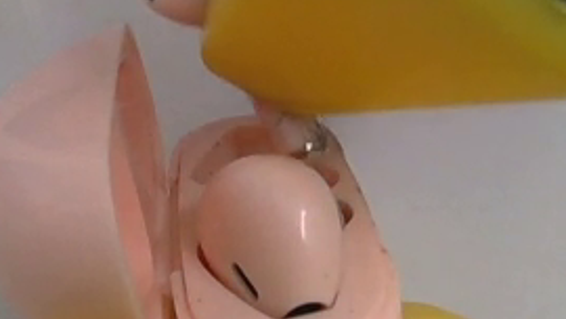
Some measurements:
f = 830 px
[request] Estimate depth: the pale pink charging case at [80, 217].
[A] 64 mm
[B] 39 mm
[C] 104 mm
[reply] [A] 64 mm
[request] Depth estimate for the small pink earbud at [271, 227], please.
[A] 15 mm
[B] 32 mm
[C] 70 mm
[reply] [C] 70 mm
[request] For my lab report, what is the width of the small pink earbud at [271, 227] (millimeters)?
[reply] 13 mm
